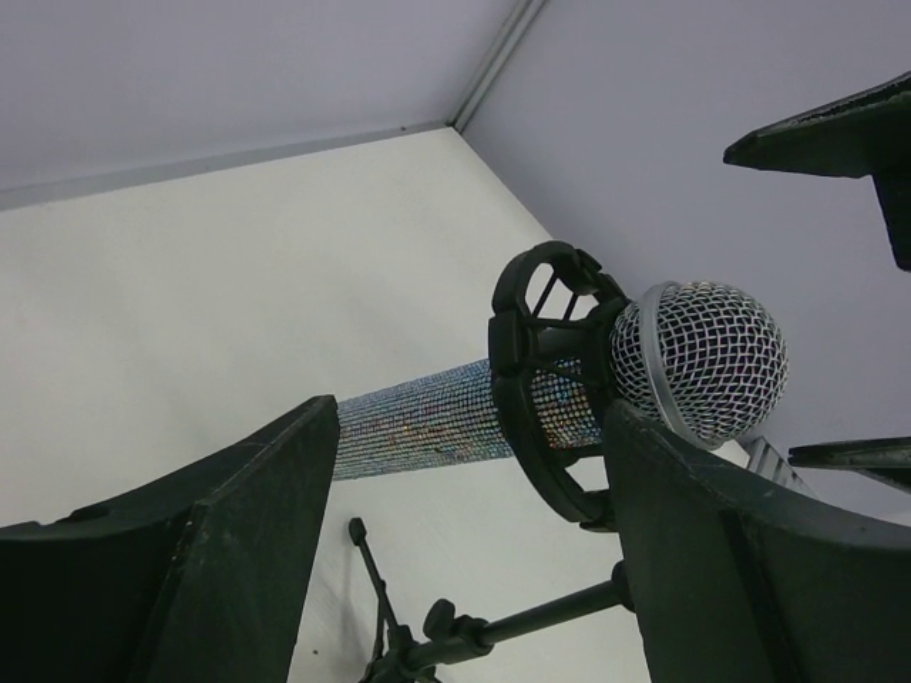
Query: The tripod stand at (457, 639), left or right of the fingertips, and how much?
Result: Left by 0.4 cm
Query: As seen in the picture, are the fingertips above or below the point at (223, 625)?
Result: Above
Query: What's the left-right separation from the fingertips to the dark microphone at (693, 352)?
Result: Right by 6.2 cm
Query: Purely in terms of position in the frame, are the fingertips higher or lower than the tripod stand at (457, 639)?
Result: Higher
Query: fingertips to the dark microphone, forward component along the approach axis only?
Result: 1.5 cm
